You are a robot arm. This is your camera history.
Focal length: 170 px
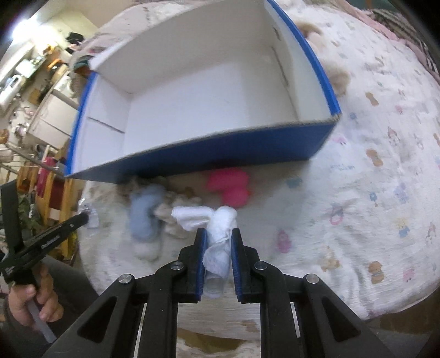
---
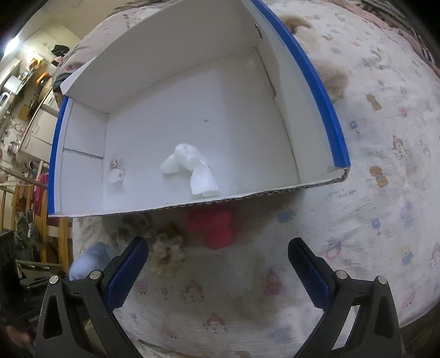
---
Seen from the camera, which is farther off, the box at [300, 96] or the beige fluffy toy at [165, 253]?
The beige fluffy toy.
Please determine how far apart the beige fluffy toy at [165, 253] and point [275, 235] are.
0.119 meters.
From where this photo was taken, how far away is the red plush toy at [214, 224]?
0.161 meters.
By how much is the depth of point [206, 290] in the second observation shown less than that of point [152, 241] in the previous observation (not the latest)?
0.030 meters.
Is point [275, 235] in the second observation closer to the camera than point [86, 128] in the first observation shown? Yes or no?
Yes.
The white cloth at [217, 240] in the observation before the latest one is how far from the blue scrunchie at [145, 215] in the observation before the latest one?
0.114 meters.
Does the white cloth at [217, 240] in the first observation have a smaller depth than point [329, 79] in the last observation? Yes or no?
Yes.
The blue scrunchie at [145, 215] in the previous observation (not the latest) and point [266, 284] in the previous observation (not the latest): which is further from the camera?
The blue scrunchie at [145, 215] in the previous observation (not the latest).
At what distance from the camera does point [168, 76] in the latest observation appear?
0.229 meters.
